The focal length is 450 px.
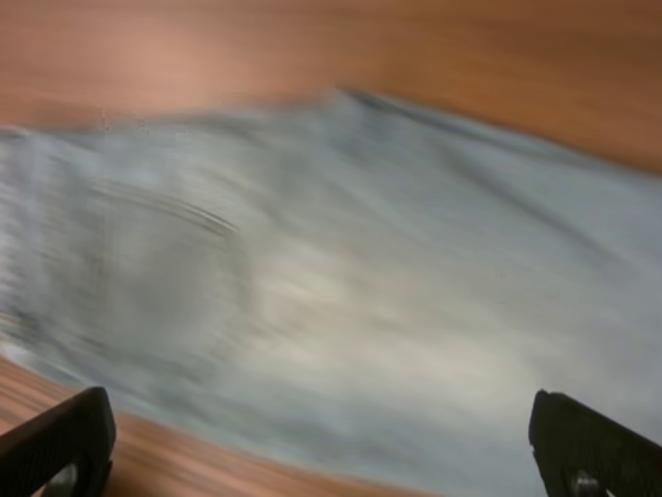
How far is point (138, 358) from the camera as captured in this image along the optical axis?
34.3cm

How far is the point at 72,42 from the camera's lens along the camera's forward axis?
33.8 centimetres

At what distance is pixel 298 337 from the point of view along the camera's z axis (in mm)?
311

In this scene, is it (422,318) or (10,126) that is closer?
(422,318)

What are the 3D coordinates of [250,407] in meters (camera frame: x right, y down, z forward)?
(-0.058, 0.115, 0.324)

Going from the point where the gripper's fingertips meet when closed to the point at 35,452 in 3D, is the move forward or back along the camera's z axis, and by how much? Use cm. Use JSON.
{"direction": "back", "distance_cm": 2.5}

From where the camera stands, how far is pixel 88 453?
0.085 meters

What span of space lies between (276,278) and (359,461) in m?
0.139

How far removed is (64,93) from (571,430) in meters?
0.393

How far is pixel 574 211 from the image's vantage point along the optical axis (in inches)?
10.41

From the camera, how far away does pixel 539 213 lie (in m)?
0.269

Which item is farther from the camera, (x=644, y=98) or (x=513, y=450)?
(x=513, y=450)

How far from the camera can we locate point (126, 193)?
0.336 meters

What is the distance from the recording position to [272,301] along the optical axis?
1.030 ft

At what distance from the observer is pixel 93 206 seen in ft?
1.127

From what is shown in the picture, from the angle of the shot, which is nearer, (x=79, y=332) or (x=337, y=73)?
(x=337, y=73)

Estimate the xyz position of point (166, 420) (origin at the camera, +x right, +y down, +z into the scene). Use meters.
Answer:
(-0.126, 0.131, 0.342)

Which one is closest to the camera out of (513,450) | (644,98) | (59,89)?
(644,98)

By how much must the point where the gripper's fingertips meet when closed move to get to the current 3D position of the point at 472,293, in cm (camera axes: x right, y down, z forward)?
(8.9, -0.6, 18.7)

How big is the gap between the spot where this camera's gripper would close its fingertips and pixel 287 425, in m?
0.244

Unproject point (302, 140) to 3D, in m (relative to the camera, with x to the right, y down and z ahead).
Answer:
(-0.019, -0.073, 0.301)

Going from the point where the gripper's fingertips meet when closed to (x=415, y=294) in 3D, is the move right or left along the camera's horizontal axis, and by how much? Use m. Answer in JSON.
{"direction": "right", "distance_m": 0.055}

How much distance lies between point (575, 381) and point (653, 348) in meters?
0.047

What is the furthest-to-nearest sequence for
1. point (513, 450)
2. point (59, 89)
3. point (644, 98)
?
point (59, 89)
point (513, 450)
point (644, 98)

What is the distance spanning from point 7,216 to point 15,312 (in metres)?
0.080

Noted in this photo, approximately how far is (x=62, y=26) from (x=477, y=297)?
364 millimetres

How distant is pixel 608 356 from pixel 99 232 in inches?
14.23
